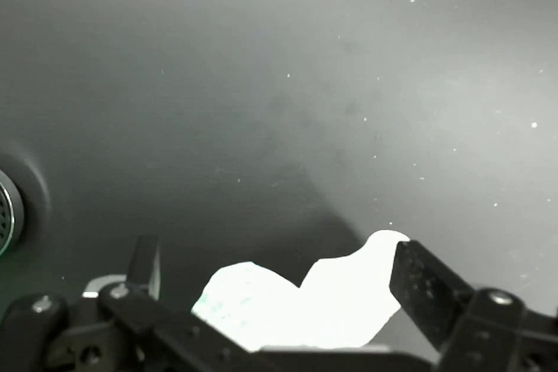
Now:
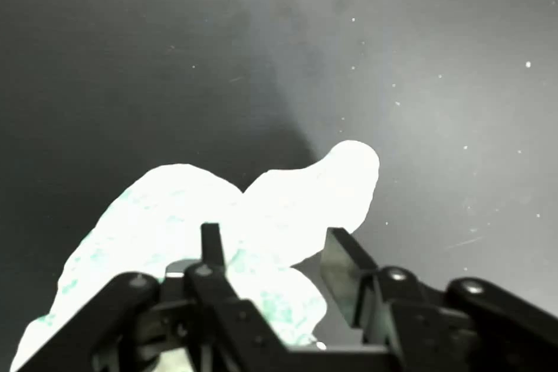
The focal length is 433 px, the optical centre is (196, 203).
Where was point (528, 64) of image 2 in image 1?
[534, 124]
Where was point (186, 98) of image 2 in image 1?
[237, 206]
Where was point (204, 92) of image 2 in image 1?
[251, 199]
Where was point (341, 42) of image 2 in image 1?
[359, 138]
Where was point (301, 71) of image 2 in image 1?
[330, 167]
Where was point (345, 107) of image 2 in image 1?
[375, 190]
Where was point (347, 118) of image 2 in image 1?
[378, 199]
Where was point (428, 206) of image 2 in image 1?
[473, 261]
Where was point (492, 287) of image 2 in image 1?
on the gripper
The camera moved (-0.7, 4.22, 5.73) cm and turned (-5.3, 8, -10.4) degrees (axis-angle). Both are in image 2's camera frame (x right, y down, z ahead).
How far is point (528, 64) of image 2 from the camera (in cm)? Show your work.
Same point in image 1: (534, 124)
Lens distortion: small
With the camera's turn undone = (534, 124) rotated by (5.3, -8, 10.4) degrees = (461, 144)
Disparity in y = 144 - 64 = 80 px
Pixels from centre = 144 - 203 = -59 px
Depth = (focal length * move down - pixels from centre * move ahead) / disparity = (433 * 4.22 - (-59) * 5.73) / 80 = (1827.26 - (-338.07)) / 80 = 2165.33 / 80 = 27.1 cm
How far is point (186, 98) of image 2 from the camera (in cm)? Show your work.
Same point in image 1: (237, 206)
Lens distortion: small
With the camera's turn undone = (237, 206) rotated by (5.3, -8, 10.4) degrees = (179, 168)
Disparity in y = 168 - 98 = 70 px
Pixels from centre = 168 - 203 = -35 px
Depth = (focal length * move down - pixels from centre * move ahead) / disparity = (433 * 4.22 - (-35) * 5.73) / 70 = (1827.26 - (-200.55)) / 70 = 2027.81 / 70 = 29.0 cm
